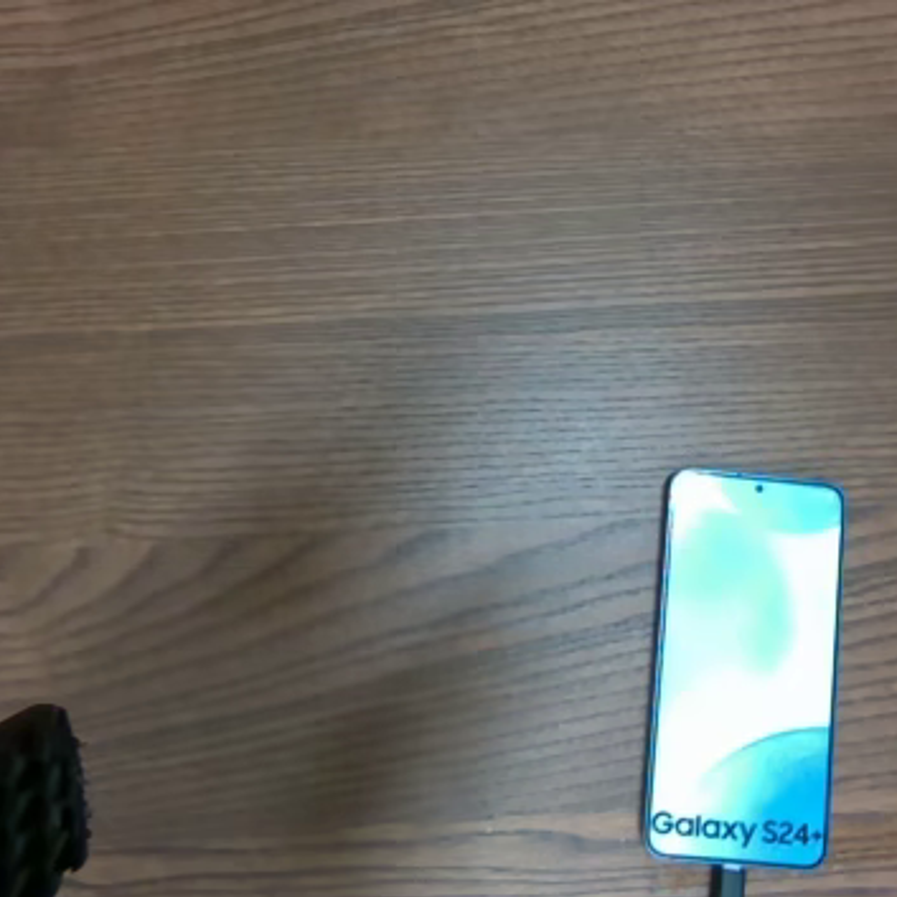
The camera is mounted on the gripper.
1. Check whether the phone near <745, 664> lies right of the TCP.
Yes
2. From the tips of the fingers, how far forward along the approach axis is the phone near <745, 664>? Round it. Reply in plain English.
8 in in the pointing direction.
